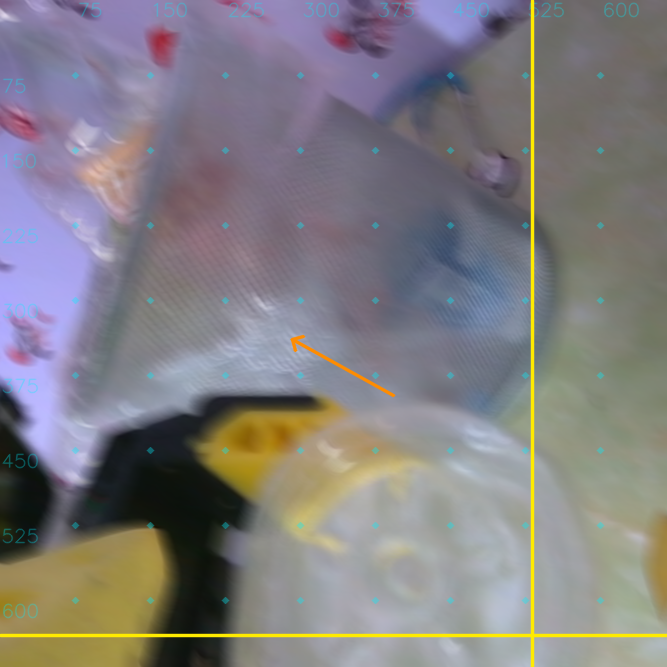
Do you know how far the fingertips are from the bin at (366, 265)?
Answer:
221 millimetres
